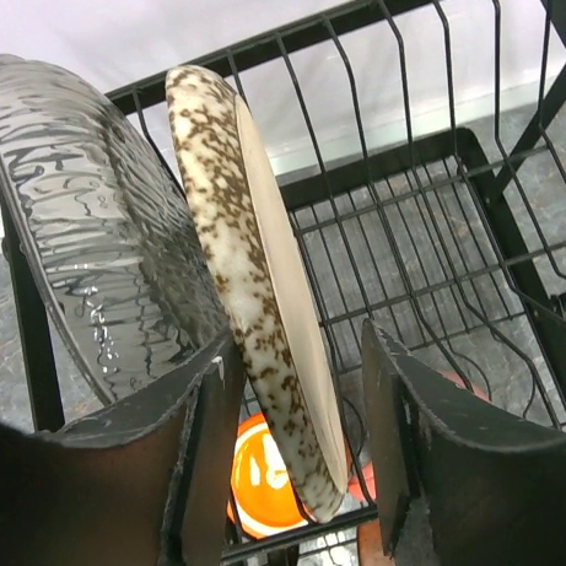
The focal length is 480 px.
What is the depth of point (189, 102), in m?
0.138
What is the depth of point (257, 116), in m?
0.422
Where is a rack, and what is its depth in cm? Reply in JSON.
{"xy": [425, 237], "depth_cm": 43.6}
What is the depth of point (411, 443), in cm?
7.2
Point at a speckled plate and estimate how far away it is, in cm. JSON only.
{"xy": [233, 197], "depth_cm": 12.8}
